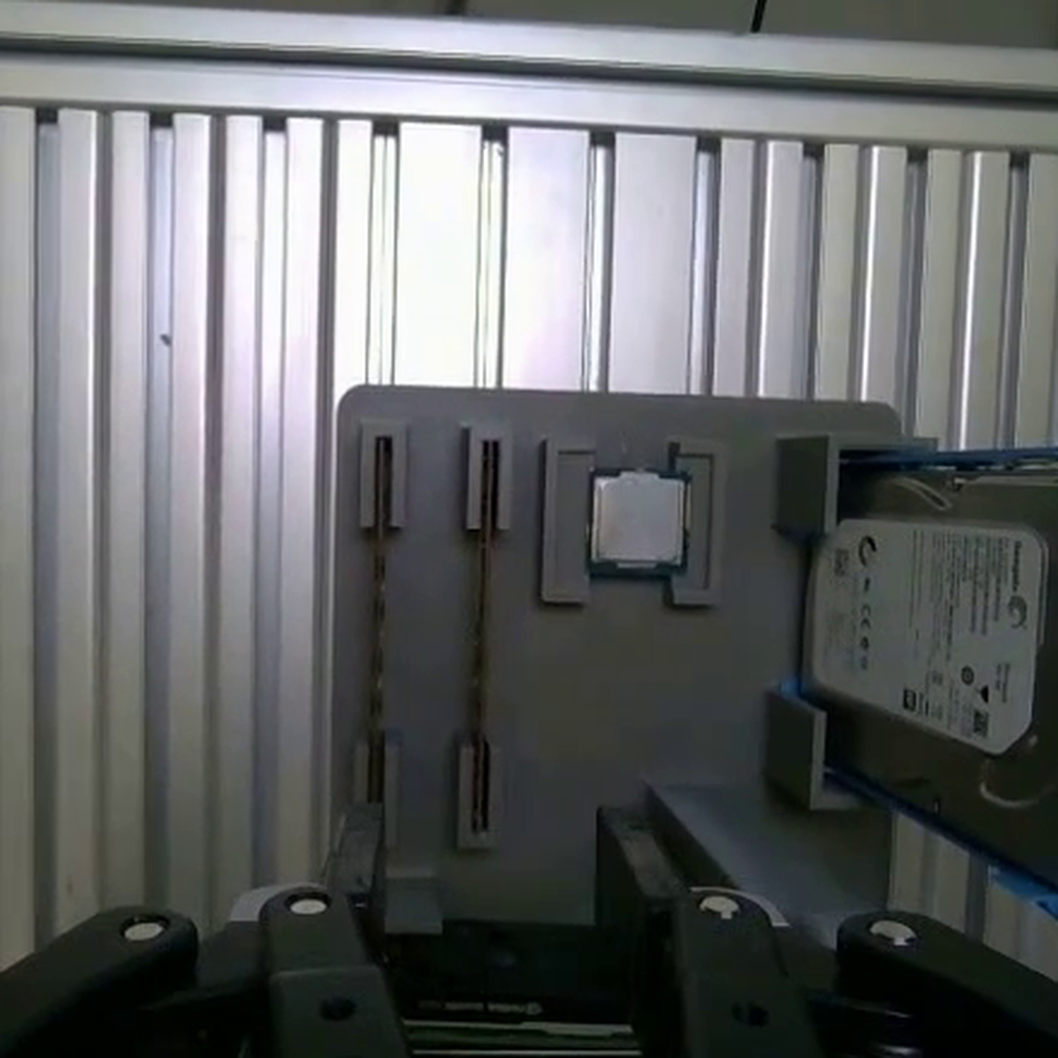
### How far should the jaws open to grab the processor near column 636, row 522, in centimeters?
It's about 3.3cm across.

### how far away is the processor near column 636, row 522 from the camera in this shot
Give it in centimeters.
Maybe 33.1cm.

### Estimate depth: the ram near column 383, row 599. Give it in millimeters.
Roughly 339mm.

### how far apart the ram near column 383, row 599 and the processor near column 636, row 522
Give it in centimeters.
They're about 9.3cm apart.

